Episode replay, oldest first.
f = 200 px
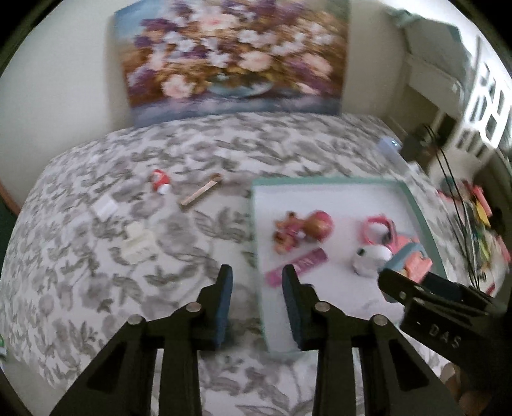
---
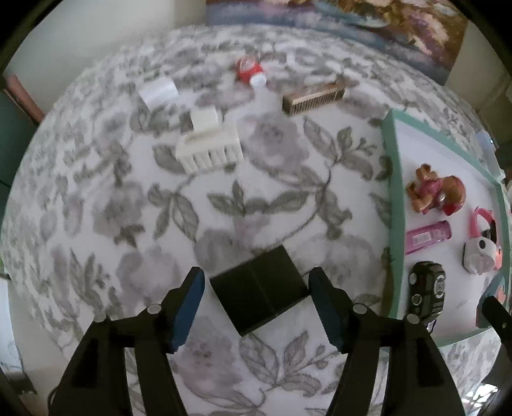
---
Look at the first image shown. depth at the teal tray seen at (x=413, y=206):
27.6cm.
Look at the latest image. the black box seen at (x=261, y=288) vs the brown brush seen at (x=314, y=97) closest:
The black box.
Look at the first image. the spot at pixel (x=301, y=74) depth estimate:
39.3cm.
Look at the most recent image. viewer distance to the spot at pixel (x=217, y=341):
12.7cm.
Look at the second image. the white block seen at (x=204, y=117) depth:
15.3cm.
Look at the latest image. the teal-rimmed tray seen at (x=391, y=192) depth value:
14.7cm.
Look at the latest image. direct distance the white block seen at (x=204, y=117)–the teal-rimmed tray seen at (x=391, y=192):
18.2cm.
